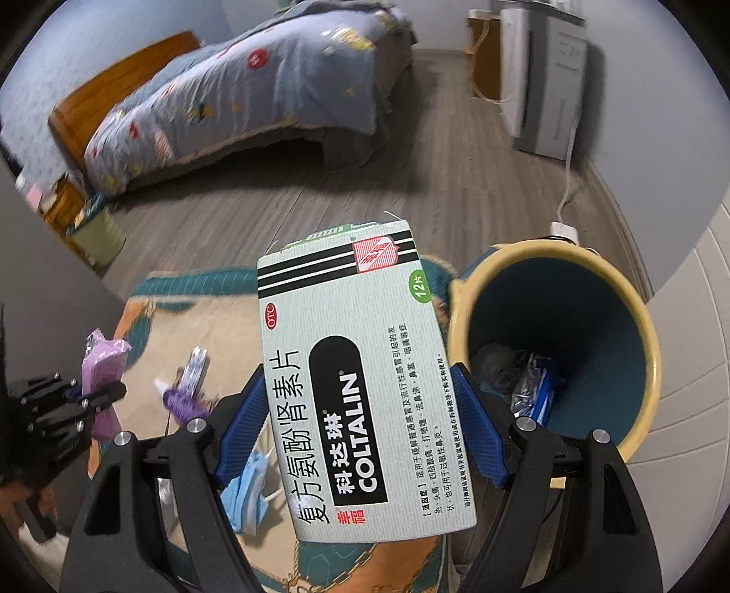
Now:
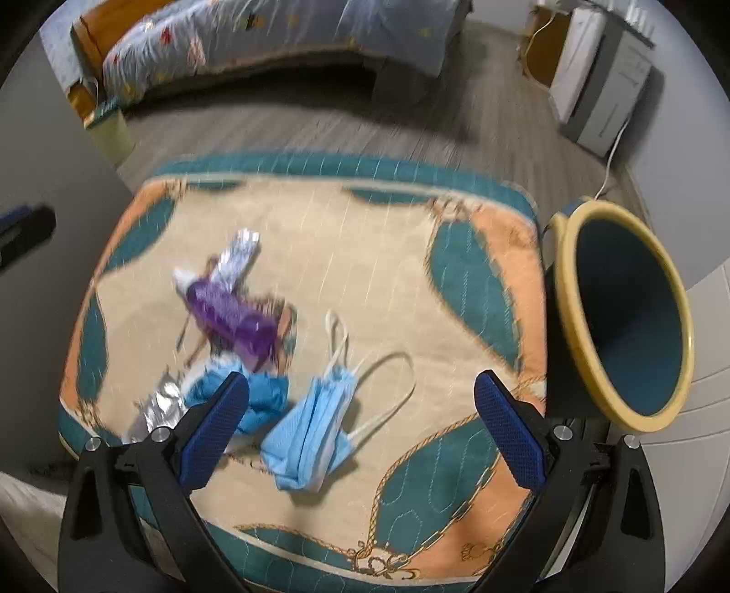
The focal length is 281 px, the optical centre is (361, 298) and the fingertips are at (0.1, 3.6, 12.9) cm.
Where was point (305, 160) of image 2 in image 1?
[234, 277]
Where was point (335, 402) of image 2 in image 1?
[250, 476]
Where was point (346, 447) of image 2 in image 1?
[265, 506]
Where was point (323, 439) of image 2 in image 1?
[244, 502]
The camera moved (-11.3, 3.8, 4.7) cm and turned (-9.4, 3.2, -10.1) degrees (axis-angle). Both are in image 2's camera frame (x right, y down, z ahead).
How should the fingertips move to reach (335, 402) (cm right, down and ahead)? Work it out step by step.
Match in image 1: (250, 476)
Lens distortion: too large to triangulate
Depth by eye ≈ 16.1 cm
Right of the camera ≈ -1.6 cm
Down from the camera ≈ 6.2 cm
From the fingertips = (right, down, depth) - fingertips = (-1.6, 6.2, 16.1) - (0.1, 3.6, 12.9) = (-1.7, 2.6, 3.2) cm
Would the fingertips close on that exact spot? no
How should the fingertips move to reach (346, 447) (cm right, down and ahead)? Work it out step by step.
Match in image 1: (265, 506)
Lens distortion: too large to triangulate
Depth by eye ≈ 15.5 cm
Right of the camera ≈ -0.9 cm
Down from the camera ≈ 9.1 cm
From the fingertips = (right, down, depth) - fingertips = (-0.9, 9.1, 15.5) - (0.1, 3.6, 12.9) = (-1.0, 5.5, 2.6) cm
Would the fingertips close on that exact spot? no
